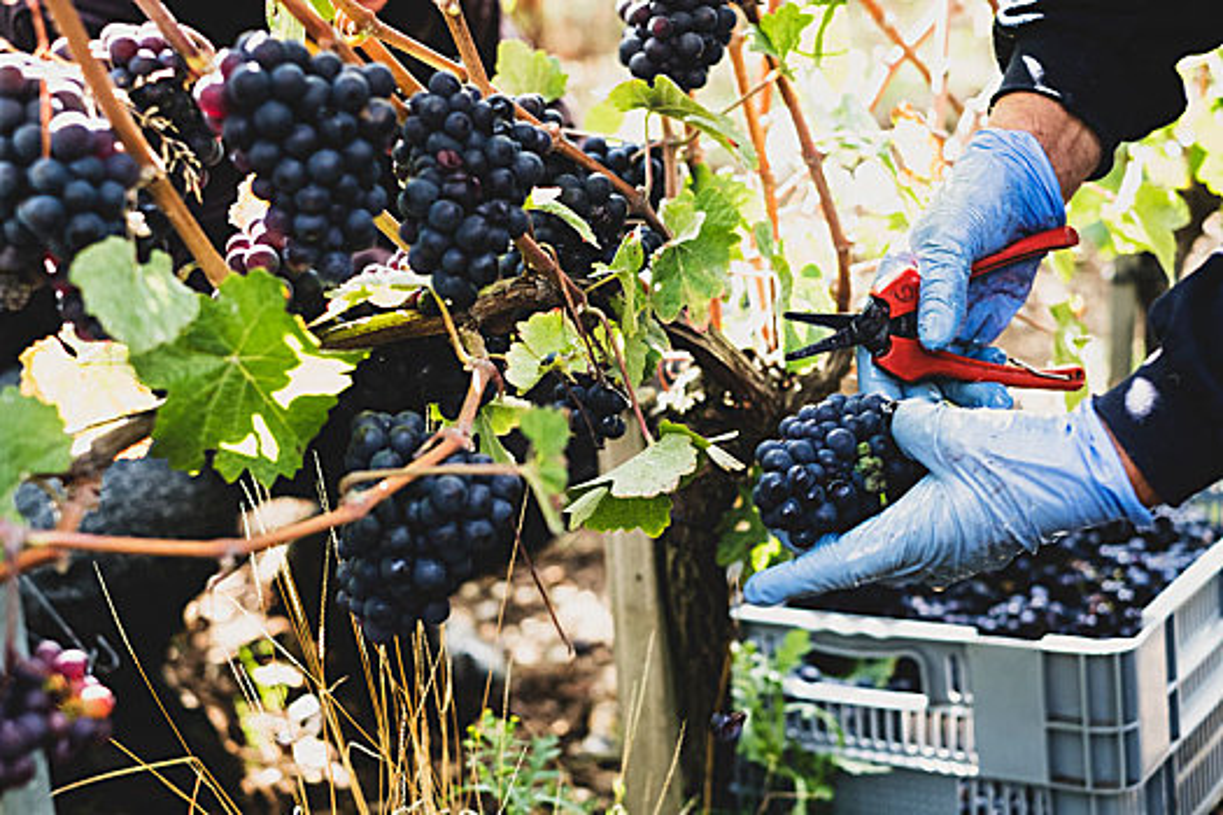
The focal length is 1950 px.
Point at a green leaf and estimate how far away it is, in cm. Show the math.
Position in the image: (243, 383)
Edge pixels: (187, 469), (283, 287)
Size in the image = sqrt((283 - 187)^2 + (469 - 287)^2) = 206 px
True size: about 9.9 cm
Distance = focal length * true size / size in the image = 1950 * 9.9 / 206 = 93.7 cm
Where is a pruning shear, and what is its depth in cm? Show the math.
Position in the image: (902, 329)
Edge pixels: (786, 355), (1082, 369)
Size in the image = sqrt((1082 - 786)^2 + (369 - 355)^2) = 296 px
True size: about 18.7 cm
Distance = focal length * true size / size in the image = 1950 * 18.7 / 296 = 123.2 cm
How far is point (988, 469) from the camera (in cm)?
114.7
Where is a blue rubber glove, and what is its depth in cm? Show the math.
Position in the image: (967, 499)
Edge pixels: (744, 592), (1112, 443)
Size in the image = sqrt((1112 - 744)^2 + (592 - 443)^2) = 397 px
True size: about 23.4 cm
Distance = focal length * true size / size in the image = 1950 * 23.4 / 397 = 114.9 cm
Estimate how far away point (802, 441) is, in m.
1.116
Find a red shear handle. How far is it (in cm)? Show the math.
Position in the image: (972, 369)
Edge pixels: (877, 357), (1084, 383)
Size in the image = sqrt((1084 - 877)^2 + (383 - 357)^2) = 209 px
True size: about 13.3 cm
Distance = focal length * true size / size in the image = 1950 * 13.3 / 209 = 124.1 cm
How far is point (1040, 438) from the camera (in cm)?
114.8
